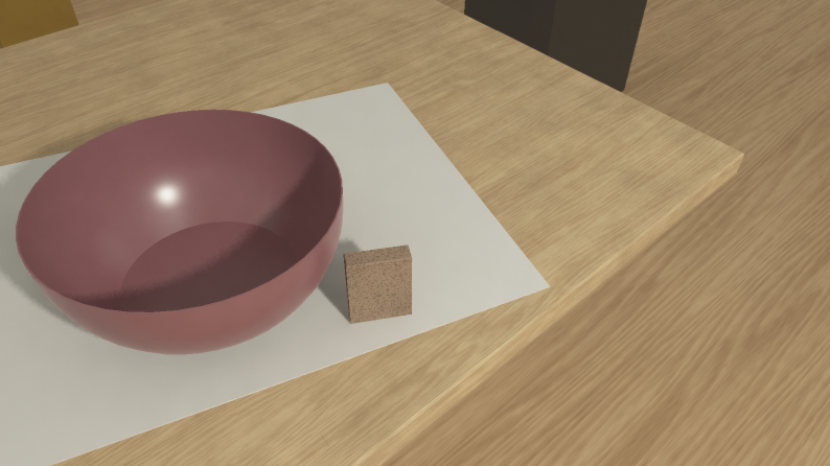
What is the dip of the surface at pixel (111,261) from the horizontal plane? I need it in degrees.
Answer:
Roughly 45 degrees.
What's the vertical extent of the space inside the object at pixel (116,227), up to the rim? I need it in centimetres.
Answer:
Roughly 8.9 cm.
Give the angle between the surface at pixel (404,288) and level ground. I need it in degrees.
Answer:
Roughly 90 degrees.
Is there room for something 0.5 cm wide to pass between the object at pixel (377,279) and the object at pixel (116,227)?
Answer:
Yes.
